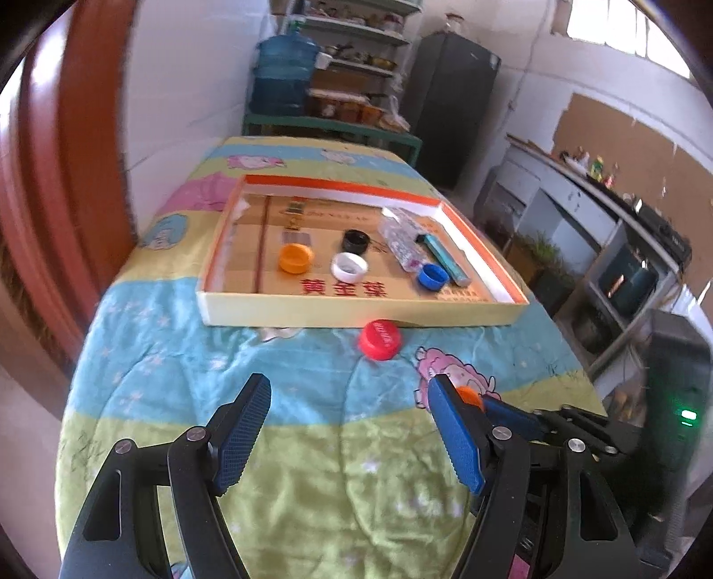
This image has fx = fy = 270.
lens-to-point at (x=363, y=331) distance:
20.1 centimetres
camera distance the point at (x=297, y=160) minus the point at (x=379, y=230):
17.1 centimetres
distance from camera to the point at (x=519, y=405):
19.3 centimetres
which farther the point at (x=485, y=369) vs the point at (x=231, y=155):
the point at (x=231, y=155)
